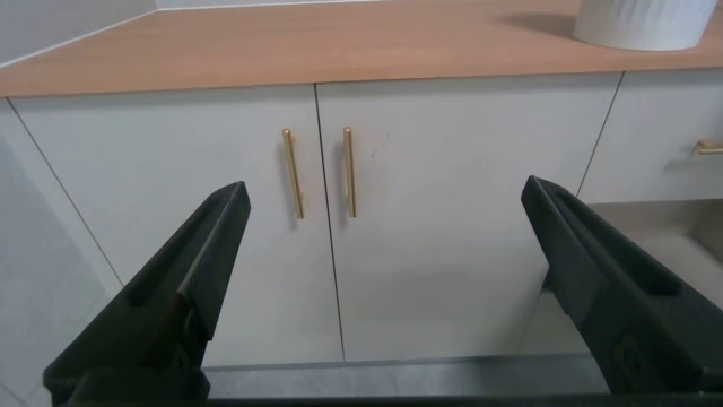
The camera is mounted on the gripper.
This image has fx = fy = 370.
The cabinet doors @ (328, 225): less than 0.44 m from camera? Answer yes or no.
No.
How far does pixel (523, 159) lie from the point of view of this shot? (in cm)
Estimated at 54.8 cm.
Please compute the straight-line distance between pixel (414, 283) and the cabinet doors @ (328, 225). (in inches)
They're about 8.4 in apart.
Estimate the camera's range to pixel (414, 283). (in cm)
70.7 cm, roughly.
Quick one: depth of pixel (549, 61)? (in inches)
About 17.9 in.
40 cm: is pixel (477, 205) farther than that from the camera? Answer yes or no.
Yes.
